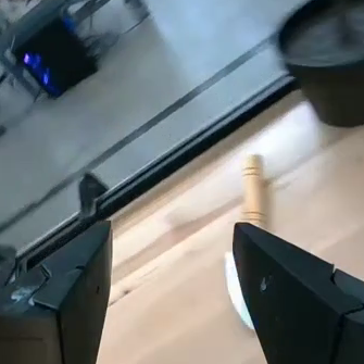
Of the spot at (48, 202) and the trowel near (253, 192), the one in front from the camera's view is the trowel near (253, 192).
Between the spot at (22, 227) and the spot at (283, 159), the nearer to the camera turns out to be the spot at (283, 159).
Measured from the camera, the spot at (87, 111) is 2.5 metres away.
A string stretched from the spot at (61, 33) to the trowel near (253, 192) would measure 2.5 metres.
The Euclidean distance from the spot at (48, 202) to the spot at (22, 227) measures 0.2 metres.
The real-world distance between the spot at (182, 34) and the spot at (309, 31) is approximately 2.3 metres.
